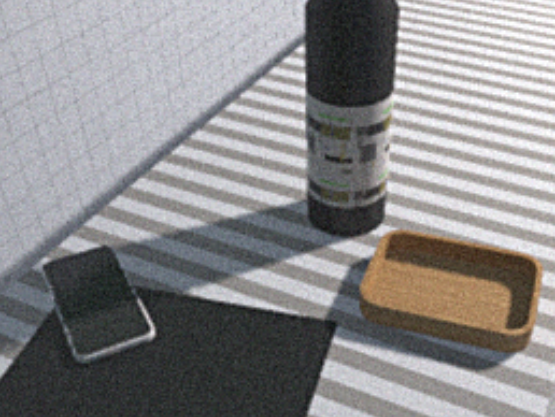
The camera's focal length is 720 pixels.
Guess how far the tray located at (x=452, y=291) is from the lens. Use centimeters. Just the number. 70.6
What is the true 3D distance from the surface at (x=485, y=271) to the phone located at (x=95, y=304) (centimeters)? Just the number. 38.8
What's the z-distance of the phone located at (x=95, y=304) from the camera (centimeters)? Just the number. 70.4
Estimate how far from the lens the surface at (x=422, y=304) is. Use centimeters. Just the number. 69.2
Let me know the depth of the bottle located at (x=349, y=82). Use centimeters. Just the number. 68.2
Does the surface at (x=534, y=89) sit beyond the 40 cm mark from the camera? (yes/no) Yes.
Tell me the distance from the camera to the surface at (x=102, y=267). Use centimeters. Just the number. 74.8
